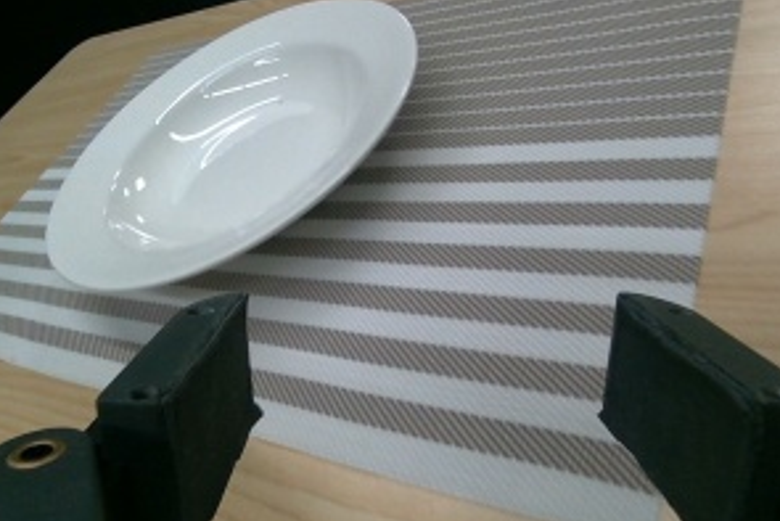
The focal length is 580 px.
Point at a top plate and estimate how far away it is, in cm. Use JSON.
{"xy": [257, 122], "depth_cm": 33.7}
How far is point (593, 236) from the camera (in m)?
0.203
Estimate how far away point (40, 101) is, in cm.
55.5
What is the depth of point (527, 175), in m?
0.234
